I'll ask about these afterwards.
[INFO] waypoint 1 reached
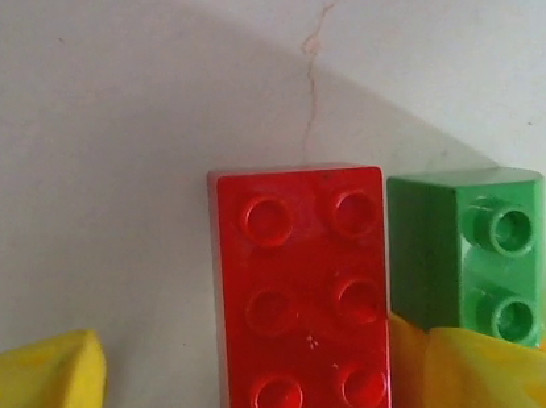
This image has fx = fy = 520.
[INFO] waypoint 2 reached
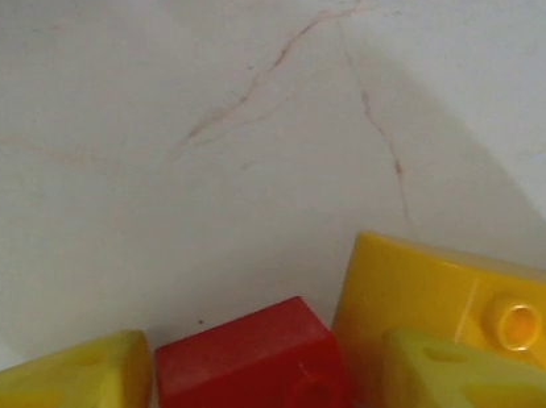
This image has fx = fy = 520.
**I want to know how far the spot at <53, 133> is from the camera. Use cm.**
9.0

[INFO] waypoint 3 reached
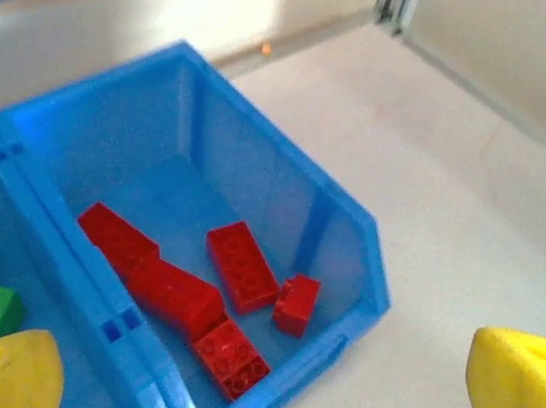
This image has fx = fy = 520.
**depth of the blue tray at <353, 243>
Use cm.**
32.4

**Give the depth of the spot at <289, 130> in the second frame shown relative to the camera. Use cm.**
10.1

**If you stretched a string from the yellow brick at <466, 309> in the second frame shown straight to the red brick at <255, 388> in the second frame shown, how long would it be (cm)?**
4.1

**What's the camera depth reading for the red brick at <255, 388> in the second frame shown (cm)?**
8.6

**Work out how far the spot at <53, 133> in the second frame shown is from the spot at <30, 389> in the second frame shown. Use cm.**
4.2

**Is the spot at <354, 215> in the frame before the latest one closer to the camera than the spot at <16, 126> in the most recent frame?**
Yes.

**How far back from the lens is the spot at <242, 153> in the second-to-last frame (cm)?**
9.9

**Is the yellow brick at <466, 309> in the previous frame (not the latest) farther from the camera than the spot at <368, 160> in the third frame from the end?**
No.

